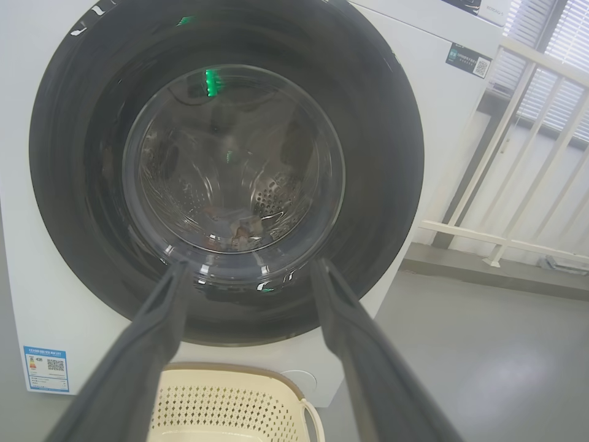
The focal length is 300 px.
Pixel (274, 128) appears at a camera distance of 0.37 metres.
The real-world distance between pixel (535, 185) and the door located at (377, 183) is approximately 1.37 metres.
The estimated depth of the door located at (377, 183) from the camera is 0.38 metres.
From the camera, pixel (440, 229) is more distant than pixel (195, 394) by 0.97 metres.
